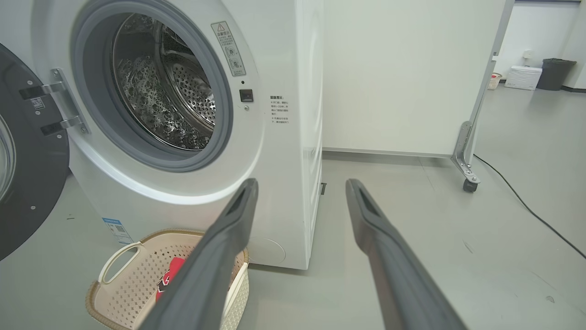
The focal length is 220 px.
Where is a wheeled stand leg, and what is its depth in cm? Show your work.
Location: (458, 157)
Endpoints: (460, 130), (468, 191)
Apparent size = √((468 − 460)² + (191 − 130)²) = 62 px
Real size ≈ 24.7 cm
Distance = focal length × real size / apparent size = 220 × 24.7 / 62 = 87.6 cm
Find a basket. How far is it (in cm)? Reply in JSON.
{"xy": [121, 296], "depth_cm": 45.8}
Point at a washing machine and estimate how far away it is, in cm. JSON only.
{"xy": [122, 101], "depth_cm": 50.0}
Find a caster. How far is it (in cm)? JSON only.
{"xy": [470, 186], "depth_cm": 81.7}
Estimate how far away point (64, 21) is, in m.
0.35
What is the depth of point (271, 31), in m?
0.30
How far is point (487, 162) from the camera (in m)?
1.01
